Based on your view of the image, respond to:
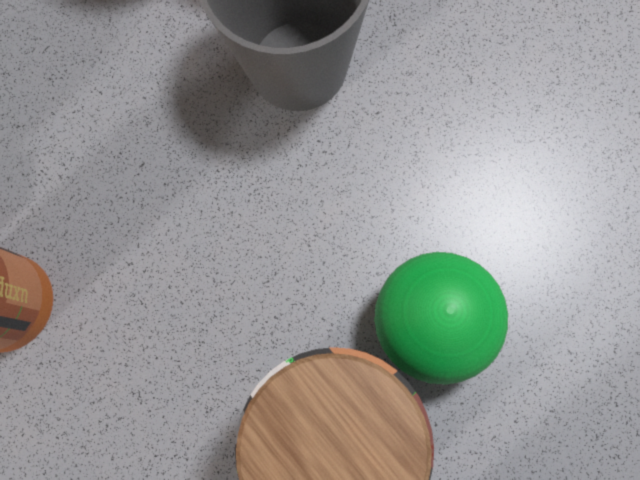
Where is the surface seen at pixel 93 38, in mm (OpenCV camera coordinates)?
(-141, -125, 422)

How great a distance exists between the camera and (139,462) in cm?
36.8

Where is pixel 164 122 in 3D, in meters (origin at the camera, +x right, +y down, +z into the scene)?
(-0.093, -0.071, 0.408)

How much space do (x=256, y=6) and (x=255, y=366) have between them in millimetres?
203

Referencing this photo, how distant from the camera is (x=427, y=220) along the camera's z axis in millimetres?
390

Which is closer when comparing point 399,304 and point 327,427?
point 327,427

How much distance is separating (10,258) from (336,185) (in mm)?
180

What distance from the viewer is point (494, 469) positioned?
0.360 metres

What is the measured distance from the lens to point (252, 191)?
397 millimetres

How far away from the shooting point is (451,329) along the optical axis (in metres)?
0.311

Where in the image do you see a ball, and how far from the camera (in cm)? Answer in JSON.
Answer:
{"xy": [441, 318], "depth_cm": 31.2}

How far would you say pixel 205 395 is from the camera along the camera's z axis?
0.374 m

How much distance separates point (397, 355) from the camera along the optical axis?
328 millimetres

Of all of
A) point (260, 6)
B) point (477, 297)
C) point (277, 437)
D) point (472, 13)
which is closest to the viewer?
point (277, 437)

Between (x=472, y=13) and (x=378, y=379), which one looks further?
(x=472, y=13)

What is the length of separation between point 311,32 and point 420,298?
18.8 centimetres

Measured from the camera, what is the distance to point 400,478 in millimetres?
263

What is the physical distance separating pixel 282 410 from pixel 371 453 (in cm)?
3.9
